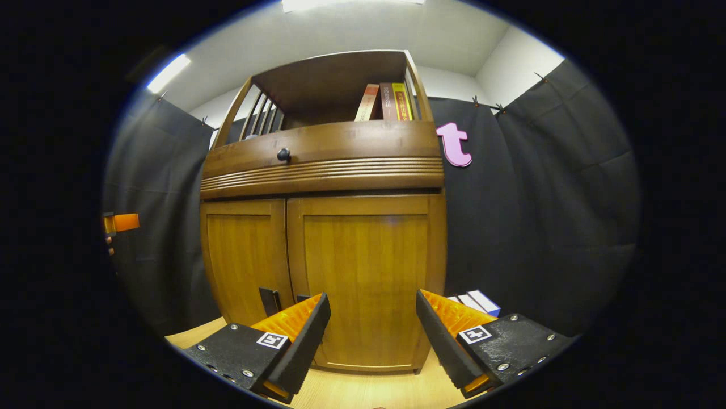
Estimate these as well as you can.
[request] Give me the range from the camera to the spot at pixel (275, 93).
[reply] roughly 56.8 centimeters
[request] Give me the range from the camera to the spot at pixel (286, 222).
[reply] roughly 31.3 centimeters
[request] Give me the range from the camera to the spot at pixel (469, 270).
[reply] roughly 74.5 centimeters
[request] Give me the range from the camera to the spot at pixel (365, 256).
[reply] roughly 29.6 centimeters
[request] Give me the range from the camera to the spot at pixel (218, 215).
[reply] roughly 32.5 centimeters
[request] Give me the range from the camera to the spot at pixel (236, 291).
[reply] roughly 32.6 centimeters
